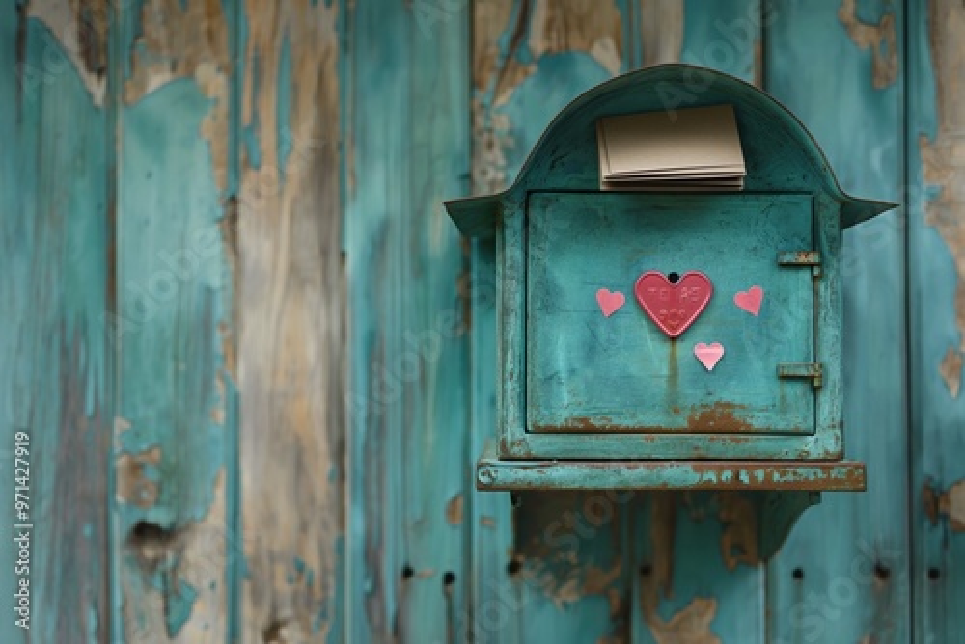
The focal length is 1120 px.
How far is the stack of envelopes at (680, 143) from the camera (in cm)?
118.2
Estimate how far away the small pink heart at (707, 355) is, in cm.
118.8
